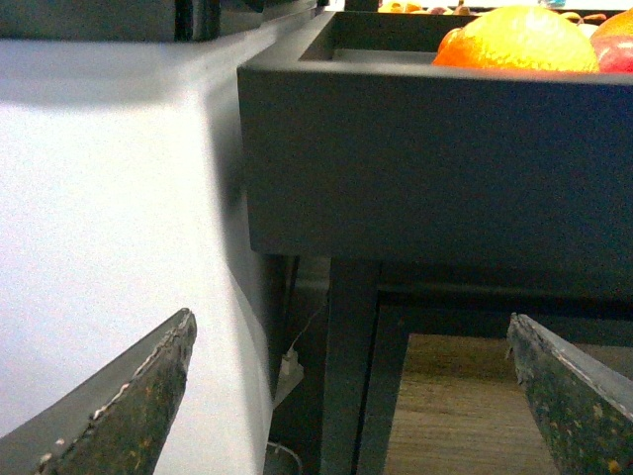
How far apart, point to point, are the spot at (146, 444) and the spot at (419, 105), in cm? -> 14.3 cm.
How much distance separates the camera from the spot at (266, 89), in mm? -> 153 mm.
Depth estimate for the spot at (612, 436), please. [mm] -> 68 mm.
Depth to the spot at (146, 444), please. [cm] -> 7.8 cm.
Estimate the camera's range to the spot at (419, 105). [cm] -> 15.5 cm.
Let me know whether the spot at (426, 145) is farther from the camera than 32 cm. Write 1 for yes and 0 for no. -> 0
